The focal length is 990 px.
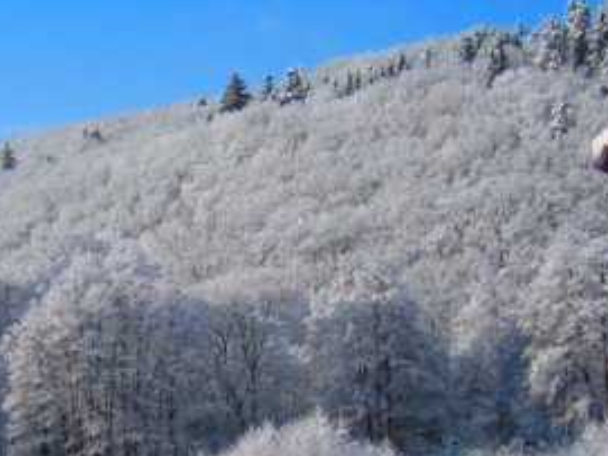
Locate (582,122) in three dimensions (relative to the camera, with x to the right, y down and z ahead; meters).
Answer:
(21.52, -8.00, 82.06)

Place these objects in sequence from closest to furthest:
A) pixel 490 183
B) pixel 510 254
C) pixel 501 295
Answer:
pixel 501 295 → pixel 510 254 → pixel 490 183

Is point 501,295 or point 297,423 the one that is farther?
point 501,295

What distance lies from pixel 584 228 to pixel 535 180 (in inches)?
450

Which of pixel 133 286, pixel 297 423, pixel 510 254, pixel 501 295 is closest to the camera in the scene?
pixel 297 423

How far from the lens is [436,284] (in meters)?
64.1

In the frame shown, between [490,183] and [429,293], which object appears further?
[490,183]

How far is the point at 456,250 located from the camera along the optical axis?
7036 cm

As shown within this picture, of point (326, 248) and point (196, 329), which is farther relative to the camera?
point (326, 248)

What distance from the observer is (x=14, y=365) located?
42.8 metres

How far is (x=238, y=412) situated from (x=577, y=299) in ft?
53.3

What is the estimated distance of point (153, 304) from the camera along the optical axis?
4570 centimetres

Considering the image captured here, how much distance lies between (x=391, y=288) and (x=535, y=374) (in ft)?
24.5

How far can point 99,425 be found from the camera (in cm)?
4199

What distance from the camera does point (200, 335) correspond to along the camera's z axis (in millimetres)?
47676

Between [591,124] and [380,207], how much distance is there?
17164mm

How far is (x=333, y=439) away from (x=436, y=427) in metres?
12.6

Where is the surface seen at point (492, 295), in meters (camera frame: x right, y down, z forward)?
(9.98, 3.70, 54.54)

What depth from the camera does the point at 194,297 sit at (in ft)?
164

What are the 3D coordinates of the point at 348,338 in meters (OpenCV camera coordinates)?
(2.06, 5.16, 46.60)

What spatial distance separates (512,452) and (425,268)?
28.9 m

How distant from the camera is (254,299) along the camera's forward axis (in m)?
50.1

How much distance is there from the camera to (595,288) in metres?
45.6
